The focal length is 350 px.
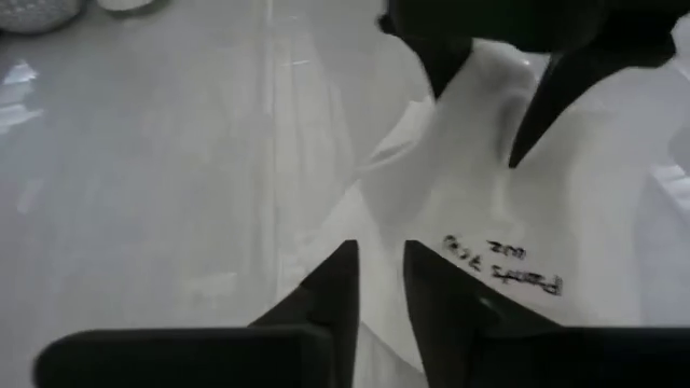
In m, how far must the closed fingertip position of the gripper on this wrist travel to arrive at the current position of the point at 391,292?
0.08

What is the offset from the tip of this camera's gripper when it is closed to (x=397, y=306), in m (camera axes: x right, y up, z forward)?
(0.015, -0.037, 0.070)

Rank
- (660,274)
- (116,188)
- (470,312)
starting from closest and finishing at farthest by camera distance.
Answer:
1. (470,312)
2. (660,274)
3. (116,188)

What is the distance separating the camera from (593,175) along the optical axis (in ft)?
0.71

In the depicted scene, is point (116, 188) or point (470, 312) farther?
point (116, 188)

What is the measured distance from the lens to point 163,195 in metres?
0.24

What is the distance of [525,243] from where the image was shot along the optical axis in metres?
0.19

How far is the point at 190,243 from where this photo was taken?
0.22 meters

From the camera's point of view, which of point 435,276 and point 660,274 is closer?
point 435,276

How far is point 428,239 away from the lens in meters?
0.20

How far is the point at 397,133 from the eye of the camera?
0.25m

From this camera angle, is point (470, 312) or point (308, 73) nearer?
point (470, 312)

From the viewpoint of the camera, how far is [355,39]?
337 millimetres

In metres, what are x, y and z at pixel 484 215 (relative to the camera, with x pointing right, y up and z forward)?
(0.081, -0.010, 0.206)

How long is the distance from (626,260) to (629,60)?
10.8cm

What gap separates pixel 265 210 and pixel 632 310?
0.21 meters

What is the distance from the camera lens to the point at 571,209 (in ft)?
0.67

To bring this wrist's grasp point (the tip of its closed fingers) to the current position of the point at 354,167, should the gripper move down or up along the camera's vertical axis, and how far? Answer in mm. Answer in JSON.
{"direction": "up", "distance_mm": 40}

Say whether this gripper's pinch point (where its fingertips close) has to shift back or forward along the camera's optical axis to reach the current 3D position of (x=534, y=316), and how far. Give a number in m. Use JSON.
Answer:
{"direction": "back", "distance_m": 0.049}

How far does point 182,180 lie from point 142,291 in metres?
0.08

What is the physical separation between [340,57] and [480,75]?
162 millimetres

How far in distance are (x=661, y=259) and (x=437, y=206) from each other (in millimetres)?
118

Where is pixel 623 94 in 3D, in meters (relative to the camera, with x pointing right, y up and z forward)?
(0.204, 0.077, 0.255)

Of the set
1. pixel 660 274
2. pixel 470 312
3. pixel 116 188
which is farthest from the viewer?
pixel 116 188

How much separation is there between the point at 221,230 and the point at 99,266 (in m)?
0.08

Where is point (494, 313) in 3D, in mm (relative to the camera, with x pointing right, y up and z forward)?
(26, -21, 62)

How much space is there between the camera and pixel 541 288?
17.8cm
